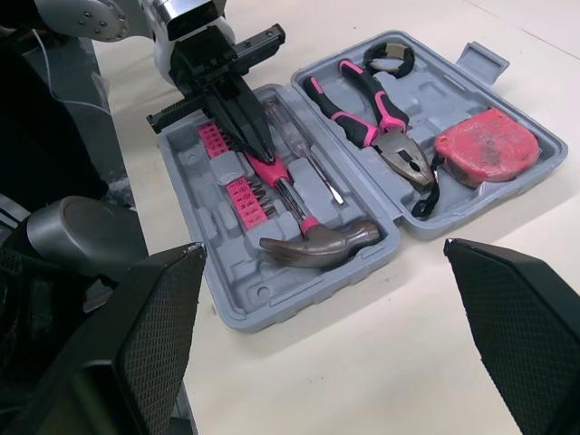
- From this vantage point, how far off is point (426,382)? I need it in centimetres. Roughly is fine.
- 19 cm.
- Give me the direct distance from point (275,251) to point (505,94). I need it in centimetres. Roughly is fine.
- 24 cm.
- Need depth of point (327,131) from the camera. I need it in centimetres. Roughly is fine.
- 28 cm.
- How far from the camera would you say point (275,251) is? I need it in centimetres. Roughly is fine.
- 21 cm.
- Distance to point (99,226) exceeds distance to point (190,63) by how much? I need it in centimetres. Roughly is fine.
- 14 cm.
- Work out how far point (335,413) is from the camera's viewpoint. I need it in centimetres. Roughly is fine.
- 19 cm.
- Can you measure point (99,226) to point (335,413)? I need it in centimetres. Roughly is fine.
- 32 cm.
